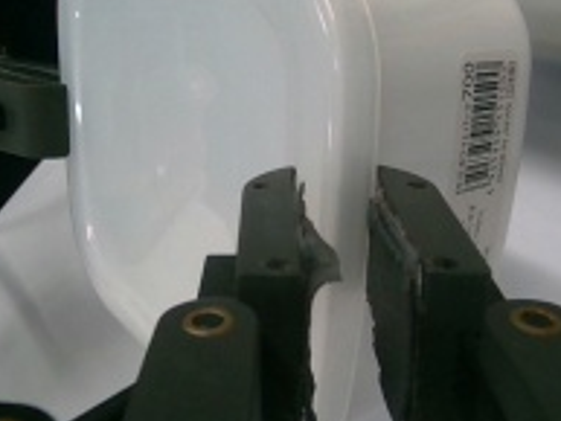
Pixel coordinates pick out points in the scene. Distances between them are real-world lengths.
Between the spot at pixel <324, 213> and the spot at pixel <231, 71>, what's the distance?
4.7 cm
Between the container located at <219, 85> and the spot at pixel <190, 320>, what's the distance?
8.1 cm
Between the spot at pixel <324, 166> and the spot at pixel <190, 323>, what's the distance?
4.0 cm
